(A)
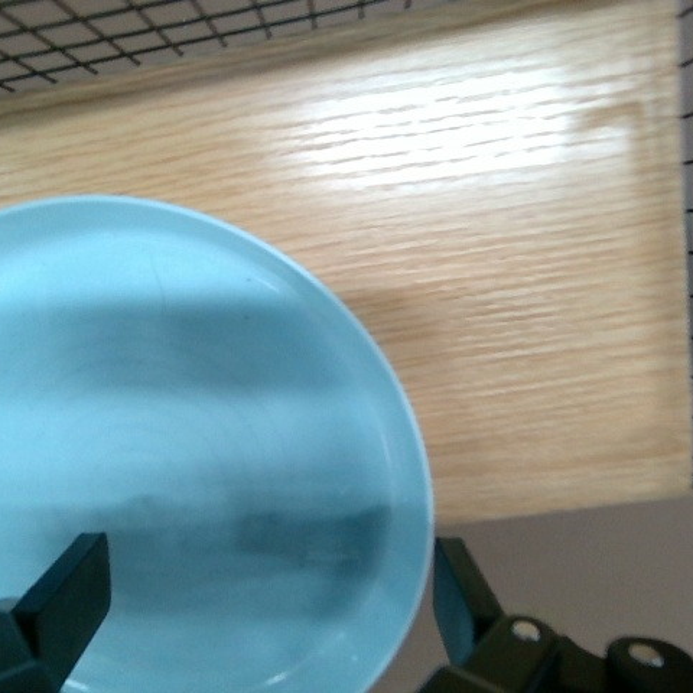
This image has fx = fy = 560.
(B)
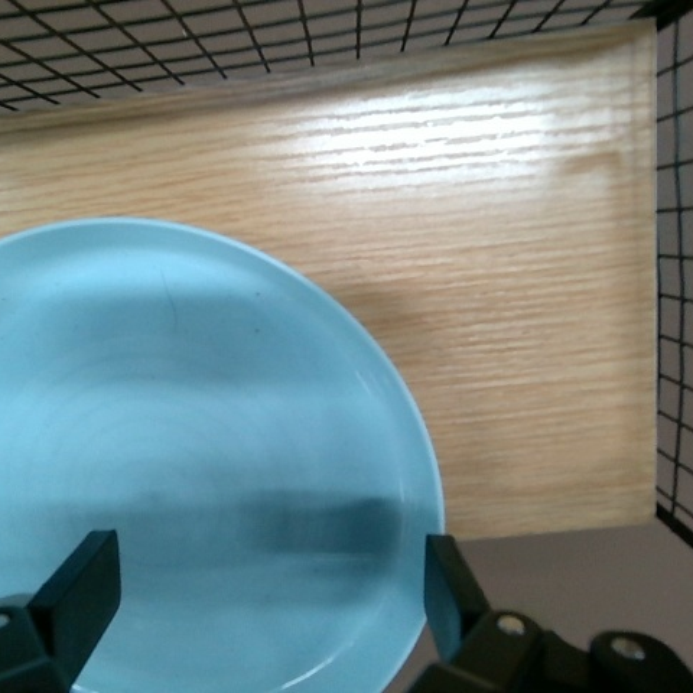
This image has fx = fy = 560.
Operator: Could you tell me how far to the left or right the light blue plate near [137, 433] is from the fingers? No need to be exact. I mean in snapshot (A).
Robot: 4 cm left.
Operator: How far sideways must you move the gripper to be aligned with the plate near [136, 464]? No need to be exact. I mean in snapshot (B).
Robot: 5 cm left.
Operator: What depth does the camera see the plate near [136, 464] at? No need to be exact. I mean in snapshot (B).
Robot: 18 cm.
